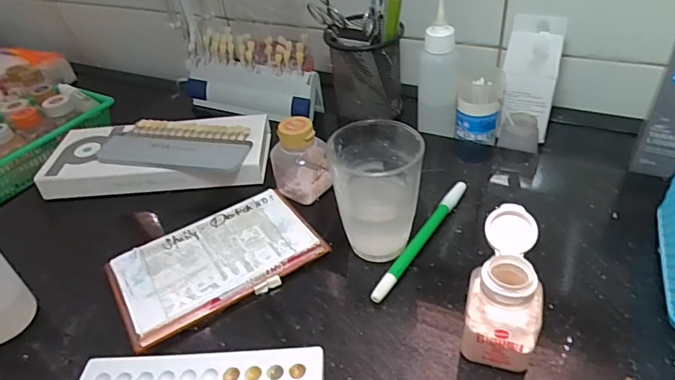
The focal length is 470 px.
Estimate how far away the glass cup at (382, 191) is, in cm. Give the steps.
Edge pixels: (375, 118), (375, 263)
Actual size across the view: about 10.9 cm
Size in pixels = 263 - 118 = 145 px
Distance = focal length * actual size / size in pixels = 470 * 10.9 / 145 = 35.3 cm
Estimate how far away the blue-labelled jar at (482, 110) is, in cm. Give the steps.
Edge pixels: (484, 67), (476, 142)
Actual size across the view: about 7.8 cm
Size in pixels = sqrt((484 - 476)^2 + (142 - 67)^2) = 75 px
Distance = focal length * actual size / size in pixels = 470 * 7.8 / 75 = 48.9 cm
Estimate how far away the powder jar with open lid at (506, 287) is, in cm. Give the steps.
Edge pixels: (520, 205), (495, 367)
Actual size across the view: about 10.1 cm
Size in pixels = sqrt((520 - 495)^2 + (367 - 205)^2) = 164 px
Distance = focal length * actual size / size in pixels = 470 * 10.1 / 164 = 28.9 cm
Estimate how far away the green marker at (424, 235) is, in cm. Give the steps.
Edge pixels: (464, 182), (372, 301)
Actual size across the view: about 12.0 cm
Size in pixels = sqrt((464 - 372)^2 + (301 - 182)^2) = 150 px
Distance = focal length * actual size / size in pixels = 470 * 12.0 / 150 = 37.6 cm
